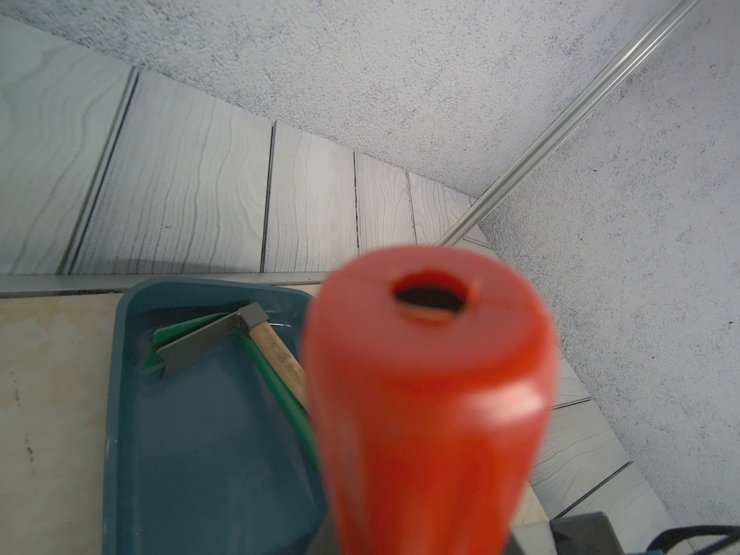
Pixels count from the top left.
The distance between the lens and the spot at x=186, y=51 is 0.317 meters.
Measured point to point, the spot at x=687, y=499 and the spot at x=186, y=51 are 0.939 meters apart.
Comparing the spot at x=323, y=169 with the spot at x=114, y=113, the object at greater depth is the spot at x=323, y=169.
